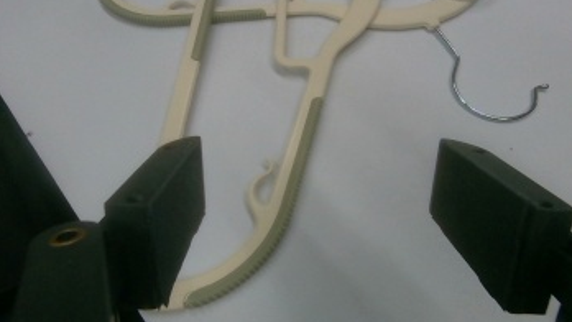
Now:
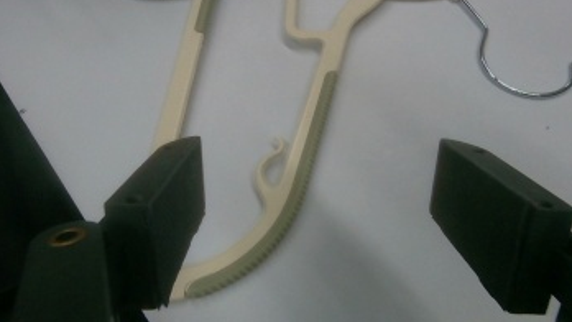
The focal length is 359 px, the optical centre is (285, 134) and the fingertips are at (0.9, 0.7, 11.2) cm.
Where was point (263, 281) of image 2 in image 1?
[257, 291]
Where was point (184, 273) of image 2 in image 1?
[182, 285]
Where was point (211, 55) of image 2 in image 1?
[206, 81]
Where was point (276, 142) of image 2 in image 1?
[267, 163]
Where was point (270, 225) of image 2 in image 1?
[262, 239]
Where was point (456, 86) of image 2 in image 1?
[430, 110]
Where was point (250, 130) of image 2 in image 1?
[243, 152]
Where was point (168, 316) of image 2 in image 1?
out of view
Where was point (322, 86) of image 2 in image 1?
[309, 112]
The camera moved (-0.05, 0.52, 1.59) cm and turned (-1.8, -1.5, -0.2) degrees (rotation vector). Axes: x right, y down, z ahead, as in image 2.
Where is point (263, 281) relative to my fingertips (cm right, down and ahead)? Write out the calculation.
Match in image 1: (257, 291)
Lens distortion: small
Corrected for the turn = (257, 291) rotated by (1.8, 1.5, 0.2) degrees = (266, 277)
Shift in y = 277 − 281 = -4 px, too small to triangulate
Depth ≈ 14.1 cm
Right of the camera = (x − centre x) × depth / focal length = (263 − 285) × 14.1 / 359 = -0.9 cm
Down from the camera = (y − centre y) × depth / focal length = (281 − 134) × 14.1 / 359 = 5.8 cm
Offset = (right, down, depth) − fingertips = (-0.9, 5.8, 14.1) − (0.9, 0.7, 11.2) = (-1.8, 5.1, 2.9) cm
Between the fingers? no
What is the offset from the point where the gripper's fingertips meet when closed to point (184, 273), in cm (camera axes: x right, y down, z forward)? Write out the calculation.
Match in image 1: (182, 285)
Lens distortion: small, but the point shifts too little to triangulate reliably
Depth ≈ 14.2 cm
Right of the camera = (x − centre x) × depth / focal length = (184 − 285) × 14.2 / 359 = -4.0 cm
Down from the camera = (y − centre y) × depth / focal length = (273 − 134) × 14.2 / 359 = 5.5 cm
Offset = (right, down, depth) − fingertips = (-4.0, 5.5, 14.2) − (0.9, 0.7, 11.2) = (-4.9, 4.8, 3.0) cm
Between the fingers? no
